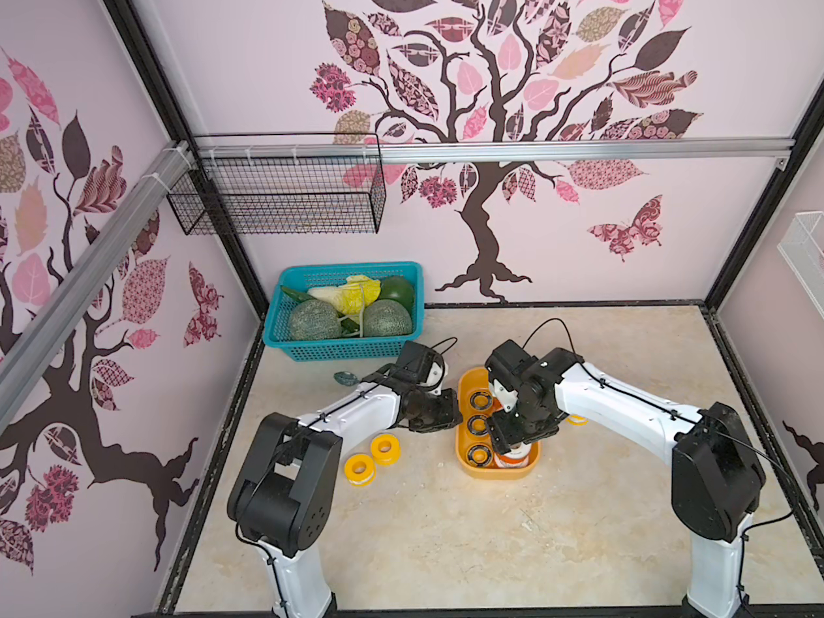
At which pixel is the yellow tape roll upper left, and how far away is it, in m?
(386, 449), 0.962 m
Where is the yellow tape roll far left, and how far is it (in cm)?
(359, 470), 93.2 cm
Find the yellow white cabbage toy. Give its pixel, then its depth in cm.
(350, 299), 113.1 cm
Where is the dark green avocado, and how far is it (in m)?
(398, 288), 1.158 m
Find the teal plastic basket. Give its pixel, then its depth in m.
(280, 340), 1.087 m
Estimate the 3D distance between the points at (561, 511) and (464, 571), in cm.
21.0
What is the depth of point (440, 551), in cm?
84.9
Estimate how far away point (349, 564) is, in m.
0.836
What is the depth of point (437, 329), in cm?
119.8
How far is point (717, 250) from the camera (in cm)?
116.6
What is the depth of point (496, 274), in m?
1.220
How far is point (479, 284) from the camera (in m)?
1.242
